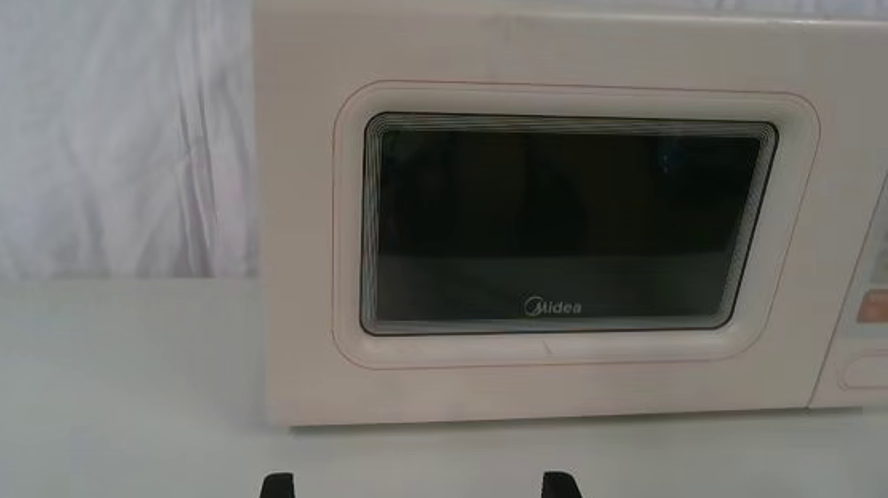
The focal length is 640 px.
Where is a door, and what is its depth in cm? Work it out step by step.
Location: (569, 237)
Edges: (363, 224), (753, 232)
Size in the image = √((753 − 363)² + (232 − 224)²) = 390 px
True size ≈ 22.8 cm
Depth = focal length × true size / size in the image = 640 × 22.8 / 390 = 37.4 cm
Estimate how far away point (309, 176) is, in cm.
31.7
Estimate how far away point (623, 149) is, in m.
0.34
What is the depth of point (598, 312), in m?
0.38
